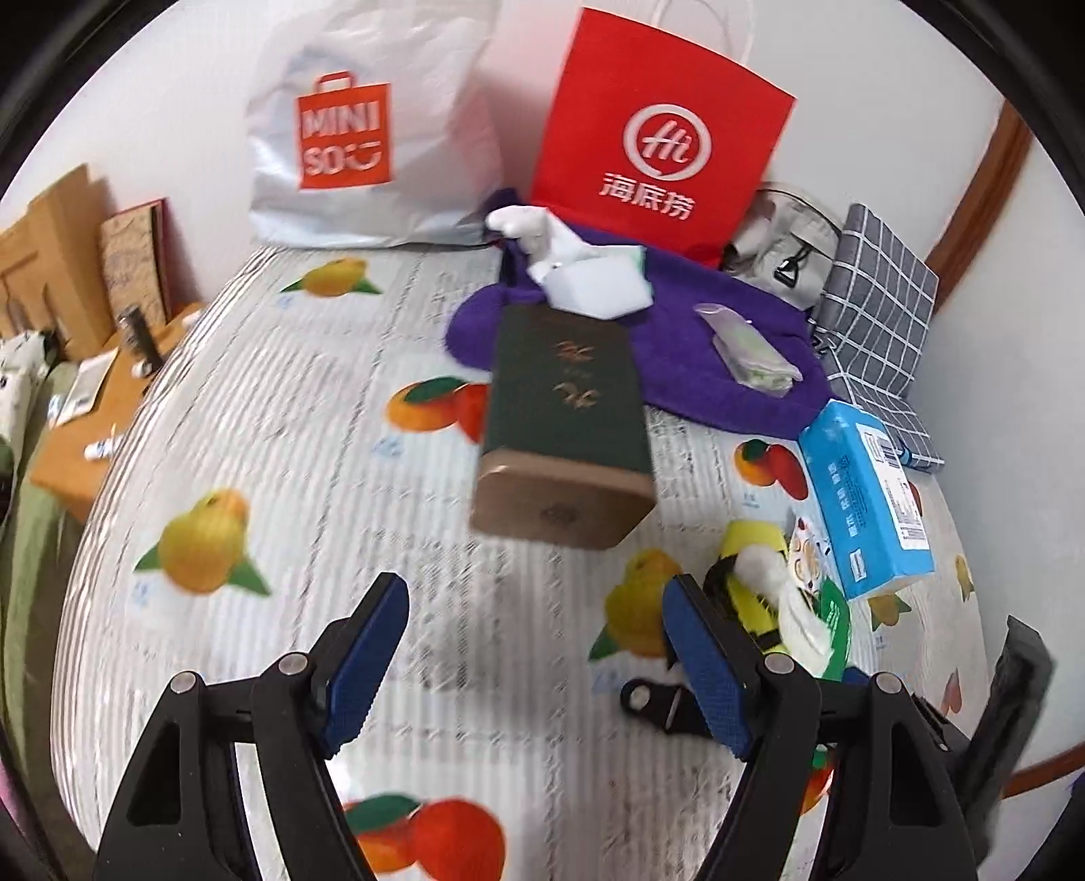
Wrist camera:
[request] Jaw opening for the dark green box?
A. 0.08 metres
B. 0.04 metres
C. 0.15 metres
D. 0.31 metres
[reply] A. 0.08 metres
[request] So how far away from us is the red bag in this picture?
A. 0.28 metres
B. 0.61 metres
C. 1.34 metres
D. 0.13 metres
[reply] A. 0.28 metres
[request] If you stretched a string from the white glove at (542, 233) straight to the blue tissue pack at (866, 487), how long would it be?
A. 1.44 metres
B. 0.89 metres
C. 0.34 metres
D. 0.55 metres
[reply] C. 0.34 metres
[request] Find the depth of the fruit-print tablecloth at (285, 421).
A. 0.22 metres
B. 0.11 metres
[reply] A. 0.22 metres
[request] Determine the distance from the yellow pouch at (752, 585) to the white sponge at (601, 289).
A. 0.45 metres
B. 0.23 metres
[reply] B. 0.23 metres
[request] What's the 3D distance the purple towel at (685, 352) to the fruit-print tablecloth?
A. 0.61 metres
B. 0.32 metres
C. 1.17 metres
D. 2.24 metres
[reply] B. 0.32 metres
